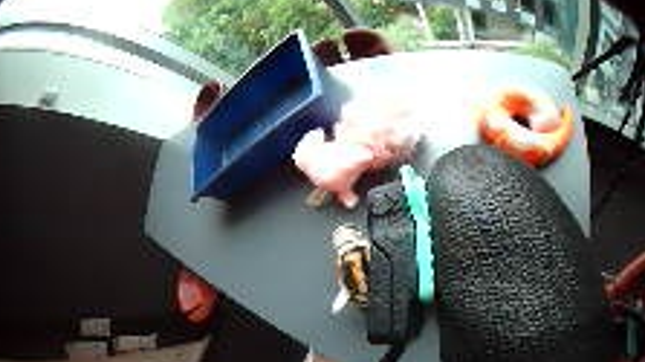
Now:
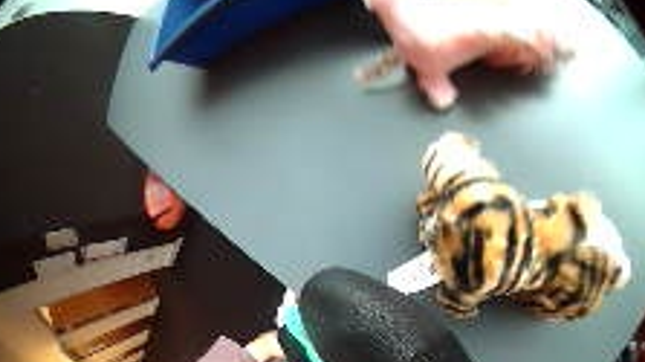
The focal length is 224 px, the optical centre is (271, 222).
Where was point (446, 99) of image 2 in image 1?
[352, 203]
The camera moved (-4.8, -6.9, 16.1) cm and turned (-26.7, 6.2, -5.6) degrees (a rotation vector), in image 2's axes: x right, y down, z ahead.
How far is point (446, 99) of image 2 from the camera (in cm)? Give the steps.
Match in image 1: (352, 203)
Lens distortion: too large to triangulate
Depth by eye ≈ 13.0 cm
